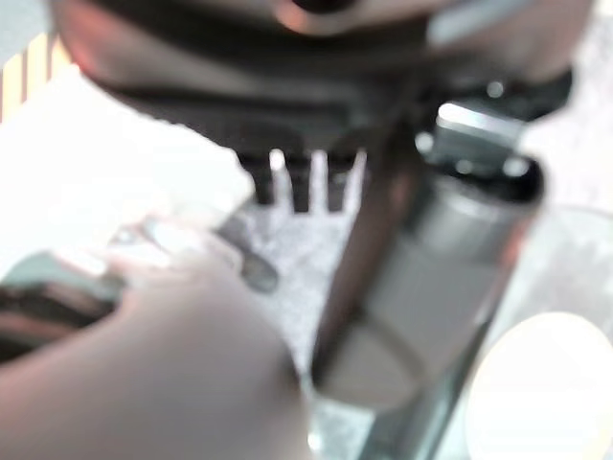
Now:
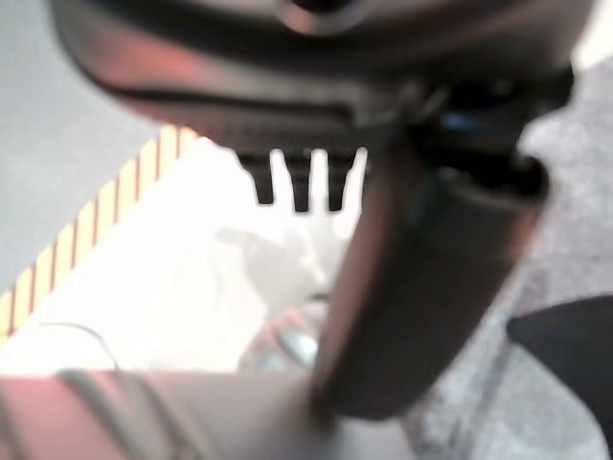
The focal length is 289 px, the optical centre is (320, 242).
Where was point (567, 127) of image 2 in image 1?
hidden
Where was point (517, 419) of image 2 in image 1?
hidden
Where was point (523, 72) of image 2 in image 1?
on the gripper
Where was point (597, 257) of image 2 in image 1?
hidden
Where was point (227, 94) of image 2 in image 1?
on the gripper
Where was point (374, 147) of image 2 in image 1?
on the gripper
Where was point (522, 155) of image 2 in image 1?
on the gripper
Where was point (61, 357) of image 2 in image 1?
out of view
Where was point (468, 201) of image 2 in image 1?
on the gripper
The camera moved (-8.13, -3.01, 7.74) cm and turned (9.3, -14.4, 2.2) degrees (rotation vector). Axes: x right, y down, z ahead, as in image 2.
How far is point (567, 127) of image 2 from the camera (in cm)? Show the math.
Same point in image 1: hidden, so can't triangulate
Depth ≈ 49.7 cm
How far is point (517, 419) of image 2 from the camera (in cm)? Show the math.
Same point in image 1: hidden, so can't triangulate
Depth ≈ 45.7 cm
